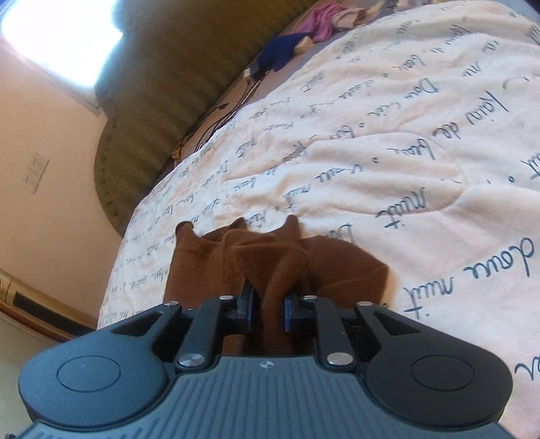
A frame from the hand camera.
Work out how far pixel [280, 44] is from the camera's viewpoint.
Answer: 665 mm.
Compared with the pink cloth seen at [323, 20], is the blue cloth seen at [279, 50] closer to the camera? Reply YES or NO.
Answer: NO.
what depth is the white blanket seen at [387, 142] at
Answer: 196 mm.
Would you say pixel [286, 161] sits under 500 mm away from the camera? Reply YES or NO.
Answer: YES.
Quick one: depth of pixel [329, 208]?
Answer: 217 mm.
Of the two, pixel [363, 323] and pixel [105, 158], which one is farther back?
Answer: Pixel [105, 158].
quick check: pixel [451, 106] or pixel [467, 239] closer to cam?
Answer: Pixel [467, 239].
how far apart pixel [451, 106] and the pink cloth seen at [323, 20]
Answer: 669 mm.
